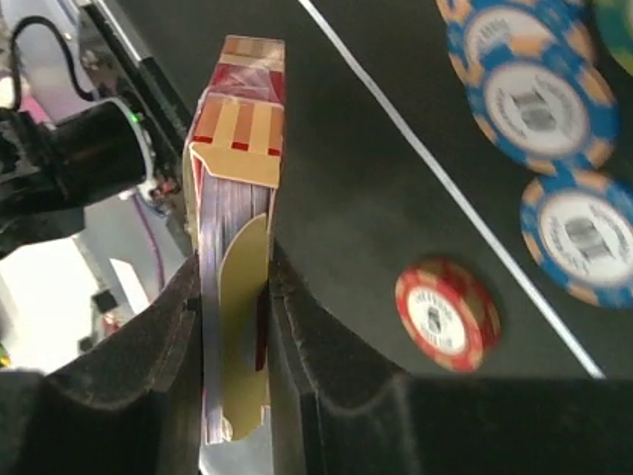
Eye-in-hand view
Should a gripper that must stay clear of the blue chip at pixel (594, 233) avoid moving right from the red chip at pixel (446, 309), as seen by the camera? Yes
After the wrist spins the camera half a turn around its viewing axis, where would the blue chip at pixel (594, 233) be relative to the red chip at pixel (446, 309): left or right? Left
